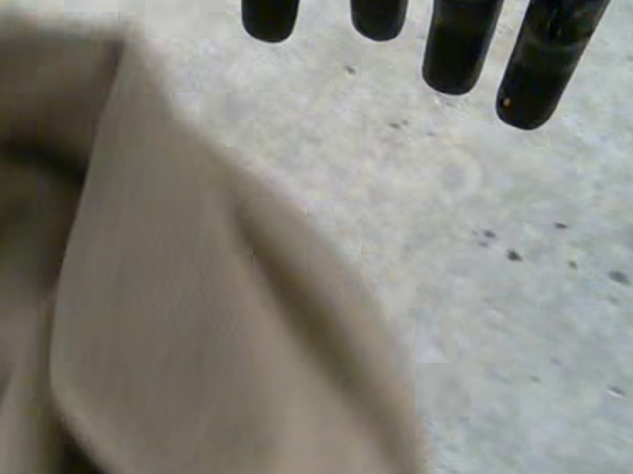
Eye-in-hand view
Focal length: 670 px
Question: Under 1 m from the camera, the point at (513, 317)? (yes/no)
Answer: yes

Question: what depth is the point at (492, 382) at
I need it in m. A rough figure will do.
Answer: 0.50

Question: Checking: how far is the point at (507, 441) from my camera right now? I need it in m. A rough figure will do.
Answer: 0.50

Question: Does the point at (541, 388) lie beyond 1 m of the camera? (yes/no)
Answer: no

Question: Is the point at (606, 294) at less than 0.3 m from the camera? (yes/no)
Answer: no

